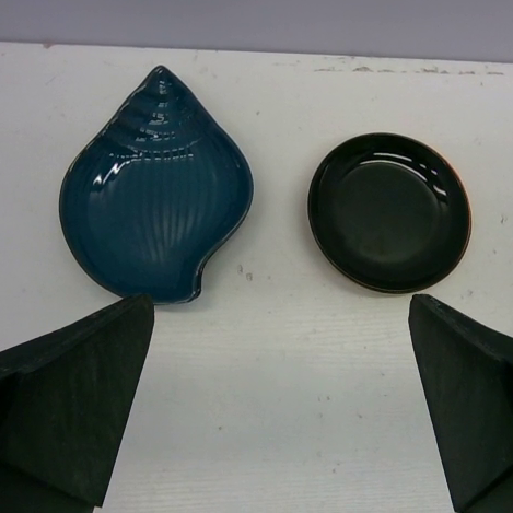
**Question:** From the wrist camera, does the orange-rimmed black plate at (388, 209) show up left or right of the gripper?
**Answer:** Right

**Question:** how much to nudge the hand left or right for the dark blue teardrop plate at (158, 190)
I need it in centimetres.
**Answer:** Left by 11.3 cm

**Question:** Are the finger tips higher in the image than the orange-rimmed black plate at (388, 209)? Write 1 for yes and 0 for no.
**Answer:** 0

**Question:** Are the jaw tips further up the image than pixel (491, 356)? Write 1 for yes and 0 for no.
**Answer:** 1

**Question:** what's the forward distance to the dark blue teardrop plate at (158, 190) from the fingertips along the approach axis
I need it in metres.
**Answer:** 0.194 m

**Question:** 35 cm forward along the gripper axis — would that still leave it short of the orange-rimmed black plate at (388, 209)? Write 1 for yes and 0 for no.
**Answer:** 0

